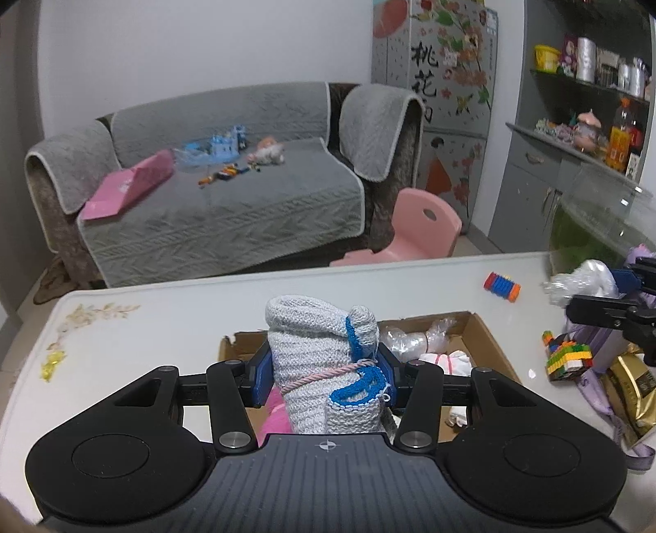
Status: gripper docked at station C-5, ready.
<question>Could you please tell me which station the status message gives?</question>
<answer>C-5</answer>
<question>If you stretched a string from the grey sofa at column 230, row 213 straight to the point at column 501, row 286, how long would it be? Reply in plain English.</question>
<answer>The actual distance between the grey sofa at column 230, row 213 and the point at column 501, row 286 is close to 89.5 centimeters.</answer>
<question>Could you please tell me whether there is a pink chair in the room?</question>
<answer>Yes, there is.</answer>
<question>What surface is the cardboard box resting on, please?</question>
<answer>A white table.</answer>
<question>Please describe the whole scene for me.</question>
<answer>A black gripper holds a bundle of white and blue knitted gloves above an open cardboard box on a white table. Colourful toy bricks and various packages are also on the table. Behind it are a sofa with grey covers and toys on it, a pink chair, a decorated fridge and grey shelving.</answer>
<question>Find the distance between the spot at pixel column 464, row 237 and the toy brick model at column 568, row 357. Reply in plain English.</question>
<answer>Taking depth into account, the spot at pixel column 464, row 237 and the toy brick model at column 568, row 357 are 140.9 centimeters apart.</answer>
<question>Depth to the open cardboard box at column 478, row 328, please. Reply in plain English.</question>
<answer>The estimated depth of the open cardboard box at column 478, row 328 from the camera is 36.5 centimeters.</answer>
